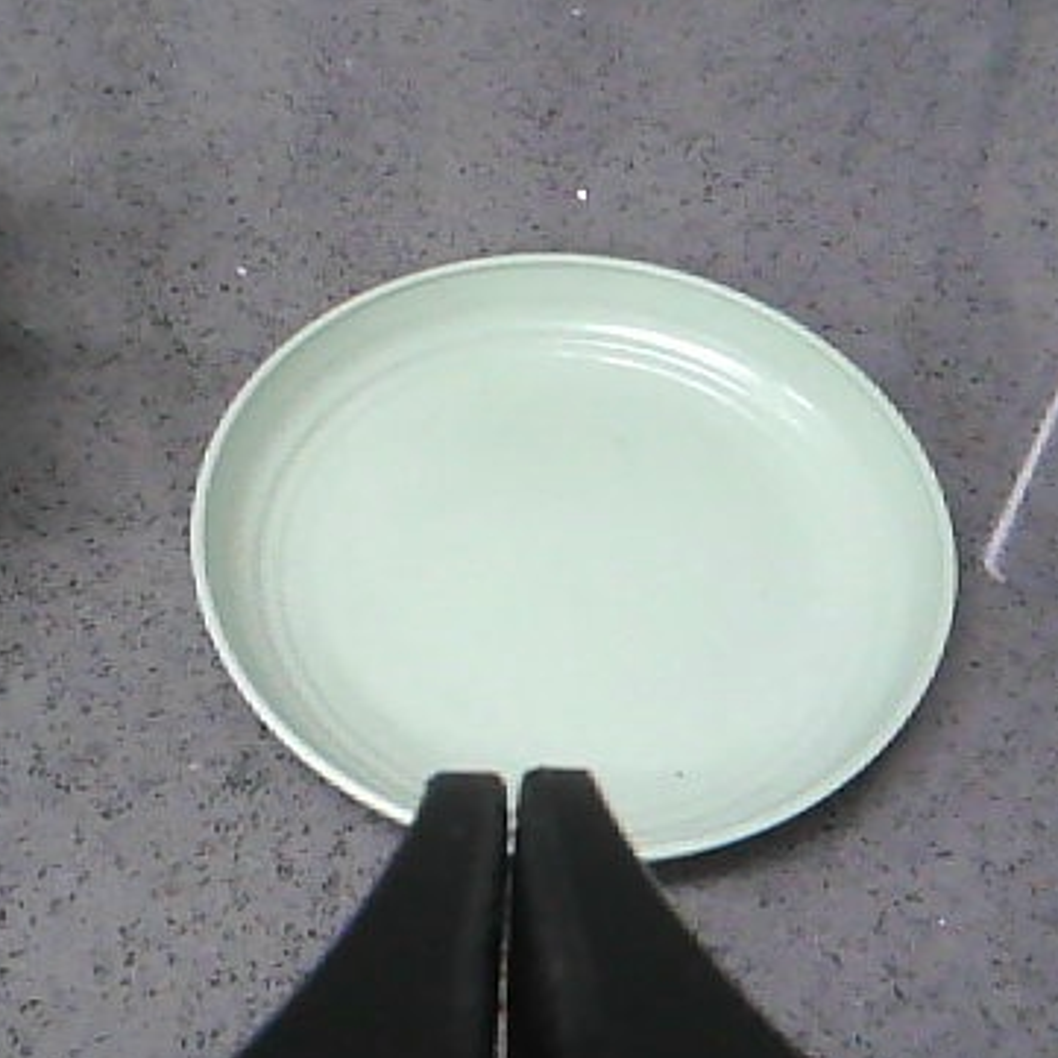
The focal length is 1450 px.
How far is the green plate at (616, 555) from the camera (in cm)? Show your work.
Physical span: about 19.5 cm
Endpoints: (197, 492), (950, 606)
Span in the image = sqrt((950 - 197)^2 + (606 - 492)^2) = 762 px
Depth = focal length * physical span / span in the image = 1450 * 19.5 / 762 = 37.1 cm
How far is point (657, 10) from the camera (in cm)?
58.4
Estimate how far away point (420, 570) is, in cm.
39.2
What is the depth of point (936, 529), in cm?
38.2
